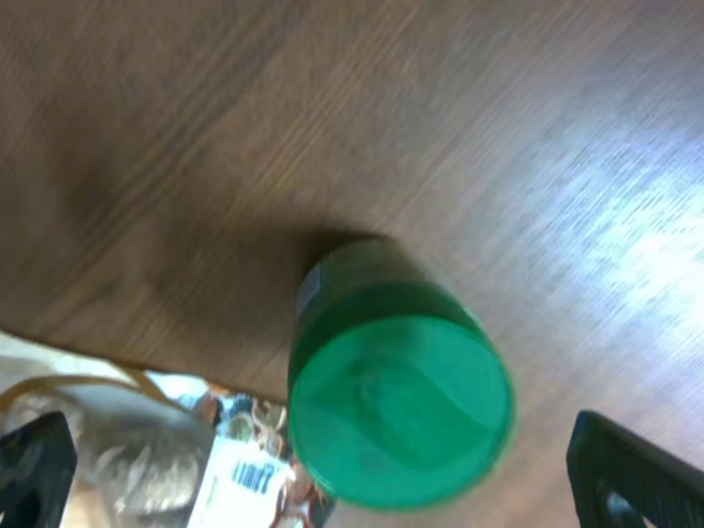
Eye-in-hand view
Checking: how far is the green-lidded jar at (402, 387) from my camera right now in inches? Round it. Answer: 5 in
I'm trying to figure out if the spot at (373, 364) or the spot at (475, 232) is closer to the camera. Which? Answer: The spot at (373, 364)
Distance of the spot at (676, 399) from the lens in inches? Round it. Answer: 9 in
